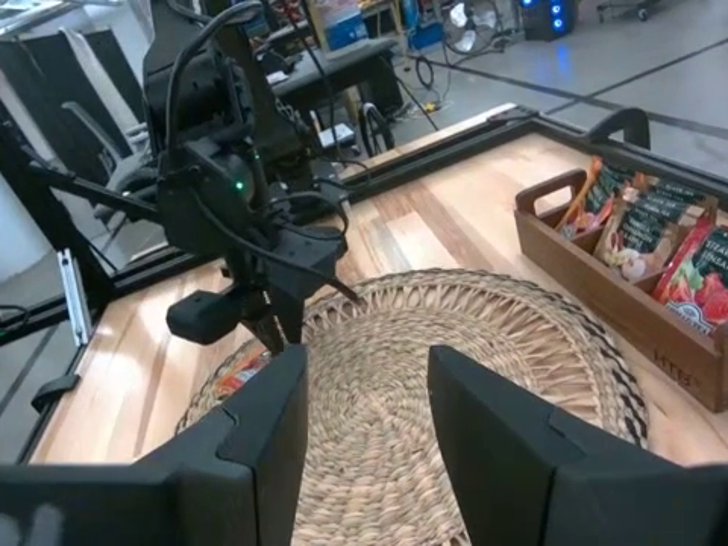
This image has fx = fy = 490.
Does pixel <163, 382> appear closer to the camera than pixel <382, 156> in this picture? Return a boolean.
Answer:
true
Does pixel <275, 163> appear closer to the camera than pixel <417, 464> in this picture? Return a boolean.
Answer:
false
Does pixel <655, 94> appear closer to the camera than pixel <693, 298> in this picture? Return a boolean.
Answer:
false
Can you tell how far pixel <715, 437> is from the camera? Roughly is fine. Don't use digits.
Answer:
thirty centimetres
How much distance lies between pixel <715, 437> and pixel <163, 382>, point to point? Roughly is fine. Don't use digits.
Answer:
forty-eight centimetres
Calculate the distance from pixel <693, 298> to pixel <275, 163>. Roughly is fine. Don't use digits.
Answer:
fifty-six centimetres
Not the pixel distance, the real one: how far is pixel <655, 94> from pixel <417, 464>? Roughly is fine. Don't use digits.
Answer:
three hundred thirty-one centimetres
